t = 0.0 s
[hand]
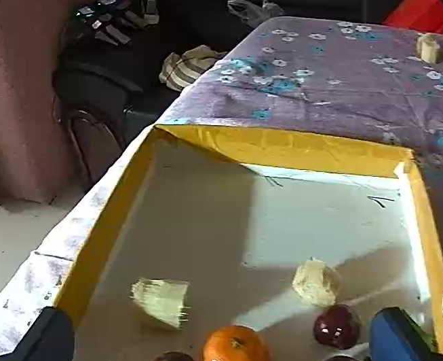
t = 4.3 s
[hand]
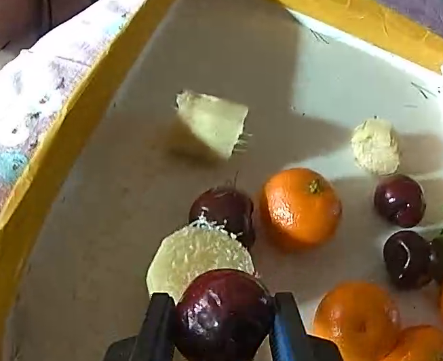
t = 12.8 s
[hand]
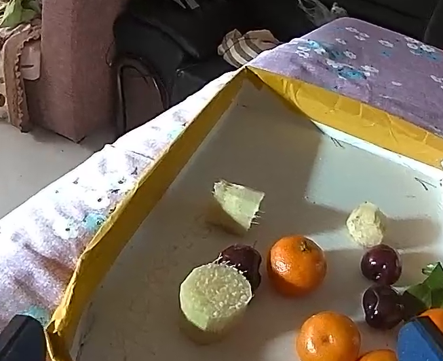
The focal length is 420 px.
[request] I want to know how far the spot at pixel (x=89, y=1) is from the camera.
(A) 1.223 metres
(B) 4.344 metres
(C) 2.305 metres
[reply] (A)
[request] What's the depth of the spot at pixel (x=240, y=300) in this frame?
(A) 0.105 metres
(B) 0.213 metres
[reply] (B)
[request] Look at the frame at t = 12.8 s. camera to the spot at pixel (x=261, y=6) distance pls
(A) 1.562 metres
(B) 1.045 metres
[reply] (A)
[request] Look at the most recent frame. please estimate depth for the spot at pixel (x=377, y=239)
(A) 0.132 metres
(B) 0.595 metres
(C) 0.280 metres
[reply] (C)
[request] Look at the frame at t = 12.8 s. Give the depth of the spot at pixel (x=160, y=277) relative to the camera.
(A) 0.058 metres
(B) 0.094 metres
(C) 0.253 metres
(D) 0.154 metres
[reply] (C)
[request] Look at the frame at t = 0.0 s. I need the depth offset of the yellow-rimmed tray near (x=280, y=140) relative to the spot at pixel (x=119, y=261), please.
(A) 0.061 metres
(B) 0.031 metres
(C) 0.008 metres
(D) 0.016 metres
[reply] (A)
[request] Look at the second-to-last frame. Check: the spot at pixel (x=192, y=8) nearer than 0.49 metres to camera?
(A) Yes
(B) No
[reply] (A)
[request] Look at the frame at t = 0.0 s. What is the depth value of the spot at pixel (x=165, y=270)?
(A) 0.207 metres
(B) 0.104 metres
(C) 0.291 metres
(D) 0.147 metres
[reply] (C)
